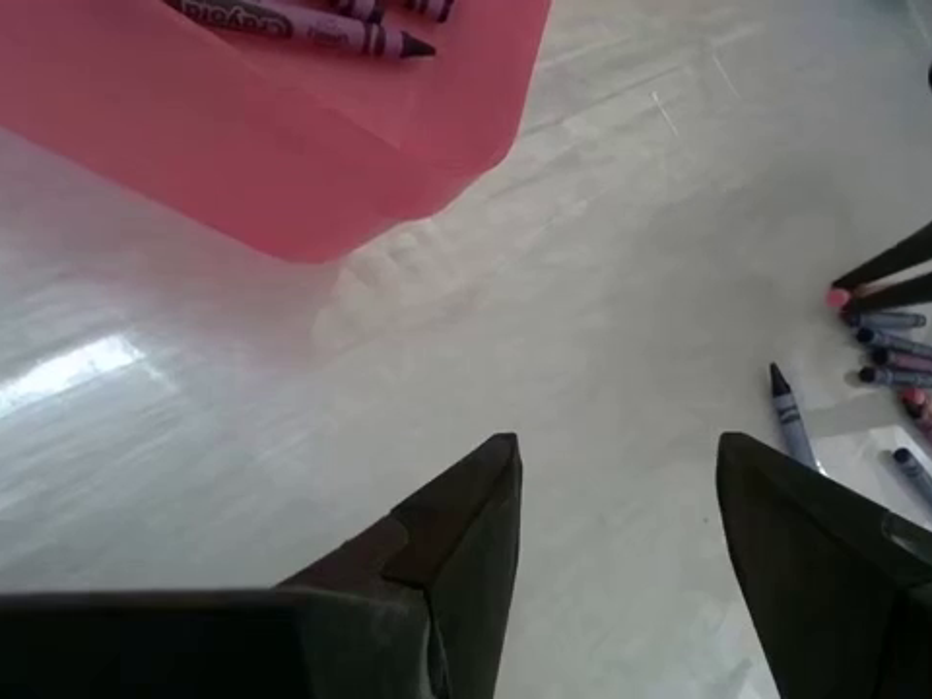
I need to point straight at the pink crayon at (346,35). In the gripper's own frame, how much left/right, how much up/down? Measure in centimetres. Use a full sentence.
It's 6.7 centimetres to the left and 7.8 centimetres up in the gripper's frame.
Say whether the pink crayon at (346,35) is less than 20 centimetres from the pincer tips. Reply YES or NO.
YES.
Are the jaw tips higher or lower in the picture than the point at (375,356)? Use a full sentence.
The jaw tips are lower in the picture.
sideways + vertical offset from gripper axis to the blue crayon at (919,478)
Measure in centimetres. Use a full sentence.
Move the gripper 17.0 centimetres to the right and 11.1 centimetres down.
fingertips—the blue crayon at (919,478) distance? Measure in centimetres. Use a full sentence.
The gap from the gripper tips to the blue crayon at (919,478) is around 27.0 centimetres.
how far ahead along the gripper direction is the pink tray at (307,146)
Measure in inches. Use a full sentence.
The gripper's remaining advance to be level with the pink tray at (307,146) is 0.8 inches.
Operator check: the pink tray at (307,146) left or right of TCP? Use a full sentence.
Relative to my fingers, the pink tray at (307,146) is on my left.
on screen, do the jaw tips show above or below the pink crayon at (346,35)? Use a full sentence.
In the picture, the jaw tips are below the pink crayon at (346,35).
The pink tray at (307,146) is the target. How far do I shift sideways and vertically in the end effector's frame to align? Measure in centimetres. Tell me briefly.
Shift 5.5 centimetres to the left and 5.2 centimetres up.
